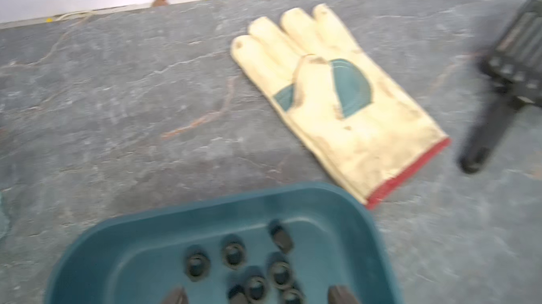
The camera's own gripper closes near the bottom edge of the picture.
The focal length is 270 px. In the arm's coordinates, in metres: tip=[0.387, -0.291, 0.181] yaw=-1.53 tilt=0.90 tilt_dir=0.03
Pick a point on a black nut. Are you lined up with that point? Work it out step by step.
Black nut: pixel (196, 265)
Spot straight below the gripper: (252, 287)
Gap right in the picture ≈ -0.052 m
Gap up in the picture ≈ 0.017 m
Picture right, in the arm's axes = (cos(yaw), sin(yaw)) = (cos(-1.53), sin(-1.53)) = (0.041, -0.999)
Picture up, in the arm's axes = (-sin(yaw), cos(yaw)) = (0.999, 0.041)
Move = gap right × picture right + gap up × picture up = -0.052 × (0.041, -0.999) + 0.017 × (0.999, 0.041) = (0.015, 0.053) m
New position = tip + move = (0.387, -0.291) + (0.015, 0.053) = (0.402, -0.238) m
Length of the move = √(0.015² + 0.053²) = 0.055 m
Lined up (within 0.02 m)? 0.055 ≥ 0.02, so no
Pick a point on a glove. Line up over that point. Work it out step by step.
Glove: pixel (369, 133)
Spot straight below the gripper: (252, 287)
Gap right in the picture ≈ 0.127 m
Gap up in the picture ≈ 0.141 m
Picture right, in the arm's axes = (cos(yaw), sin(yaw)) = (cos(-1.53), sin(-1.53)) = (0.041, -0.999)
Picture up, in the arm's axes = (-sin(yaw), cos(yaw)) = (0.999, 0.041)
Move = gap right × picture right + gap up × picture up = 0.127 × (0.041, -0.999) + 0.141 × (0.999, 0.041) = (0.146, -0.121) m
New position = tip + move = (0.387, -0.291) + (0.146, -0.121) = (0.533, -0.412) m
Length of the move = √(0.146² + (-0.121)²) = 0.190 m
Lined up to begin with (within 0.02 m)? 0.190 ≥ 0.02, so no
